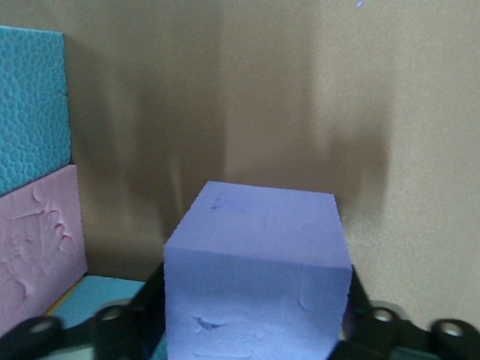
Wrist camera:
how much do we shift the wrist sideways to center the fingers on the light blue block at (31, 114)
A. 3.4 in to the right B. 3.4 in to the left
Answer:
B.
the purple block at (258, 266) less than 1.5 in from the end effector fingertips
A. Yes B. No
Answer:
B.
